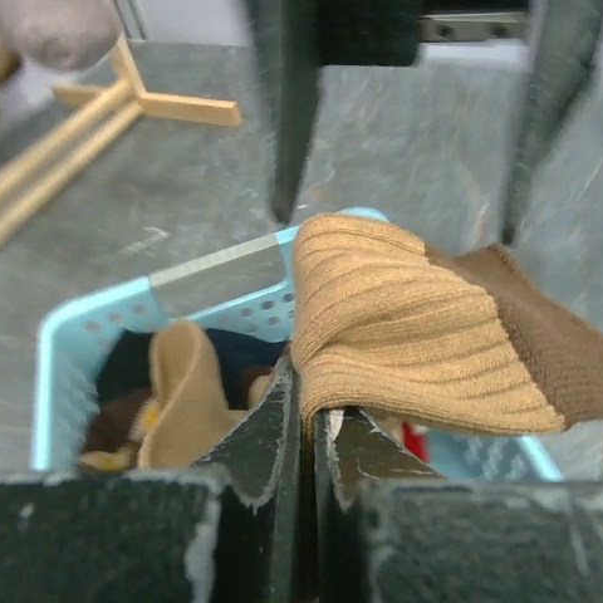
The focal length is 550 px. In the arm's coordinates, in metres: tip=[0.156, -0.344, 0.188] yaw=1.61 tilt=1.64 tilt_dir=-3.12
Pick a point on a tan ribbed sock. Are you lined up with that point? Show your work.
Tan ribbed sock: at (432, 342)
Going straight down, the gripper lands at: (310, 371)
Error right in the image ~ 0.032 m
Error up in the image ~ -0.015 m, after correcting for the viewing angle (in raw pixels, the point is above the landing spot)
Image right, in the arm's axes = (cos(yaw), sin(yaw)) = (cos(1.61), sin(1.61)) = (-0.039, 0.999)
Image up, in the arm's axes = (-sin(yaw), cos(yaw)) = (-0.999, -0.039)
Move = error right * image right + error up * image up = 0.032 * (-0.039, 0.999) + (-0.015) * (-0.999, -0.039) = (0.014, 0.033) m
New position = tip + move = (0.156, -0.344) + (0.014, 0.033) = (0.170, -0.311) m
Distance to move = sqrt(0.014**2 + 0.033**2) = 0.036 m
Lined up (within 0.02 m)? 0.036 >= 0.02, so no
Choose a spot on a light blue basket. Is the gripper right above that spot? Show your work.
Light blue basket: at (141, 304)
Going straight down, the gripper lands at: (310, 371)
Error right in the image ~ -0.122 m
Error up in the image ~ 0.135 m
Image right, in the arm's axes = (cos(yaw), sin(yaw)) = (cos(1.61), sin(1.61)) = (-0.039, 0.999)
Image up, in the arm's axes = (-sin(yaw), cos(yaw)) = (-0.999, -0.039)
Move = error right * image right + error up * image up = -0.122 * (-0.039, 0.999) + 0.135 * (-0.999, -0.039) = (-0.130, -0.127) m
New position = tip + move = (0.156, -0.344) + (-0.130, -0.127) = (0.026, -0.471) m
Distance to move = sqrt((-0.130)**2 + (-0.127)**2) = 0.182 m
Lined up (within 0.02 m)? 0.182 >= 0.02, so no
